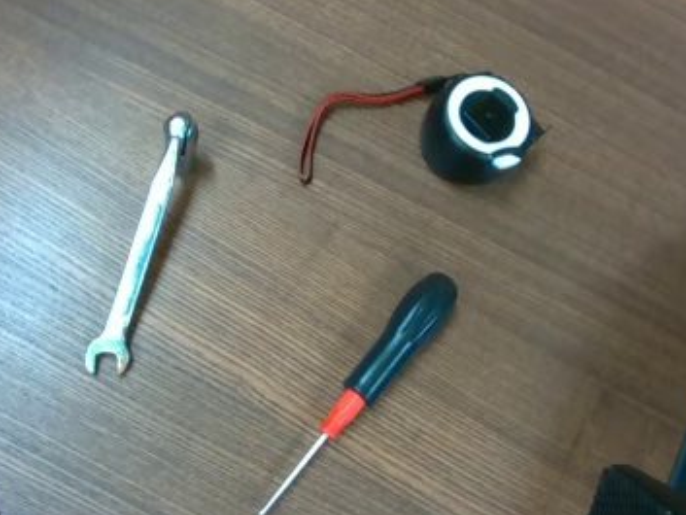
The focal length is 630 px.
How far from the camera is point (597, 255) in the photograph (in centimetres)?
36.2

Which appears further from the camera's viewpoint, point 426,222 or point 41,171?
point 426,222

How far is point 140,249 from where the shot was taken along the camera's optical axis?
0.979ft

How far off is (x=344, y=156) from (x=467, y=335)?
0.115 meters

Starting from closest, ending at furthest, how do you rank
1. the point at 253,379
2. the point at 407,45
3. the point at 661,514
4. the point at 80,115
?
the point at 661,514, the point at 253,379, the point at 80,115, the point at 407,45

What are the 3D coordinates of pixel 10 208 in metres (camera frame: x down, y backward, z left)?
(-0.024, -0.299, 0.163)

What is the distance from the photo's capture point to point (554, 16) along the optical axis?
0.406 meters

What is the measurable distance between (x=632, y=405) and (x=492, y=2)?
0.819ft

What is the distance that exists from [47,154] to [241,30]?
0.128 meters

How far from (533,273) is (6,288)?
0.883 feet

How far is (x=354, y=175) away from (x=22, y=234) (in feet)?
0.563

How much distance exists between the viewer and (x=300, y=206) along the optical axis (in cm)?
33.2

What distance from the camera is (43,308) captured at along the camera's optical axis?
288 mm

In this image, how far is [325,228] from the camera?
0.331m

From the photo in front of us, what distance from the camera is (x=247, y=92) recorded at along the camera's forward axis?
0.345 metres

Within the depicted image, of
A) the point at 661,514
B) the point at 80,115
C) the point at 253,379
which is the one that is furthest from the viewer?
the point at 80,115

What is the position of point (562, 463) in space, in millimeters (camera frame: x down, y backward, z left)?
(103, -322, -110)

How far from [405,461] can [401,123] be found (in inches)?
7.18

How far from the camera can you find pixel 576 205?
1.209 ft

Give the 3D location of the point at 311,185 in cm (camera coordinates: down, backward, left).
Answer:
(-3.8, -33.7, 1.7)

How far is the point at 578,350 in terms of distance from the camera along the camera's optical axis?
34.2 centimetres

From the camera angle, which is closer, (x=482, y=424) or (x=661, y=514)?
(x=661, y=514)
